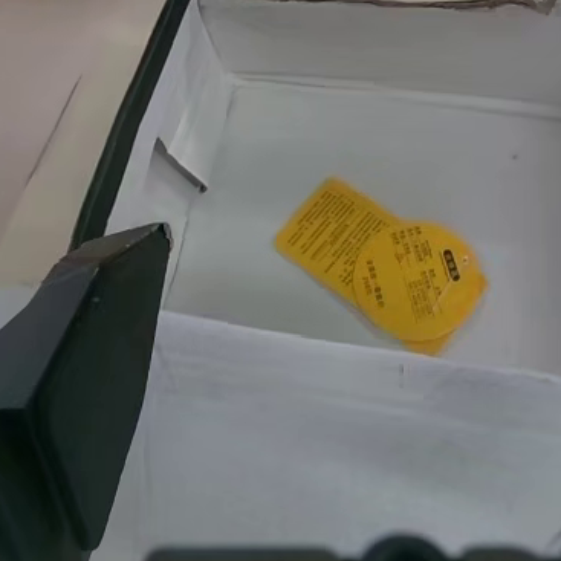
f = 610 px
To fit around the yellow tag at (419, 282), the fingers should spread 43 millimeters.
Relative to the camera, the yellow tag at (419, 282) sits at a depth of 211 millimeters.
